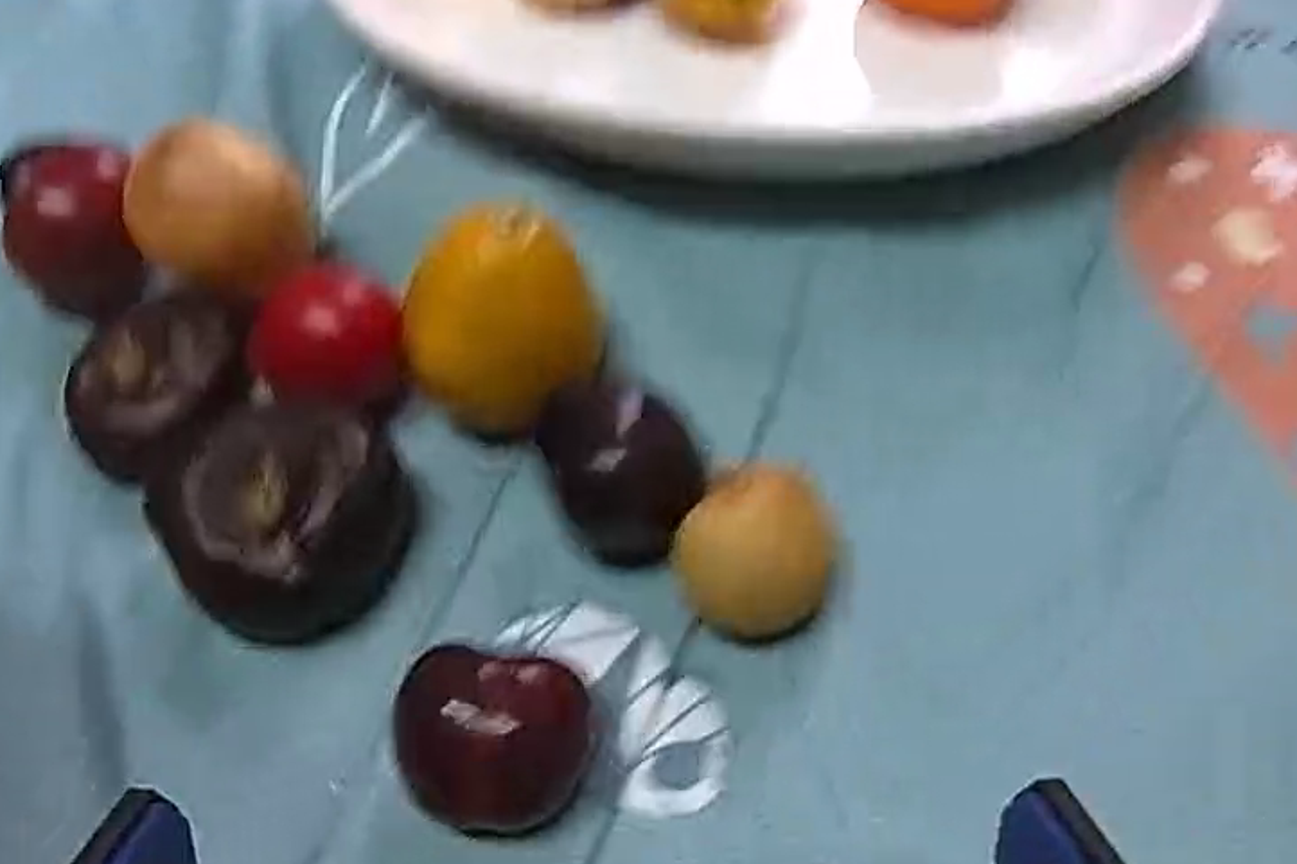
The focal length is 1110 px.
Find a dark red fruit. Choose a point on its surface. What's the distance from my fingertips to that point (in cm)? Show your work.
Where the fingertips would meet: at (608, 802), depth ~ 12.9 cm
Dark red fruit: at (487, 731), depth ~ 15.9 cm
Ahead = object depth - fingertip depth = 15.9 - 12.9 = 3.0 cm
Right of the fingertips ~ -1.7 cm
Down from the fingertips ~ -0.2 cm
Distance = sqrt(ahead**2 + right**2 + down**2) = sqrt(3.0**2 + (-1.7)**2 + (-0.2)**2) = 3.5 cm
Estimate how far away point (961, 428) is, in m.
0.202
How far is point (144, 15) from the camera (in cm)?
31.5
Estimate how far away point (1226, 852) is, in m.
0.154
